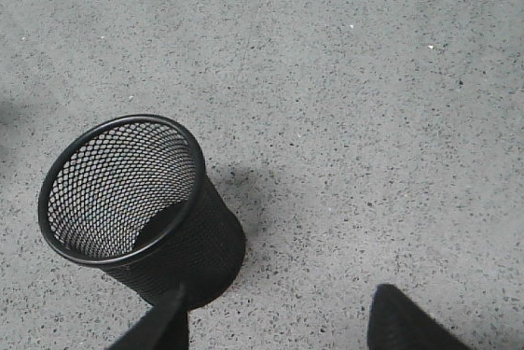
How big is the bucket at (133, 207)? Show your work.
Physical span ≈ 12.4 cm
Edge pixels: (59, 157), (243, 255)
Apparent span = √((243 − 59)² + (255 − 157)²) = 208 px
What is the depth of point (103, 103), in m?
0.409
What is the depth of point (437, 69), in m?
0.352
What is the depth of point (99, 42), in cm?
45.2
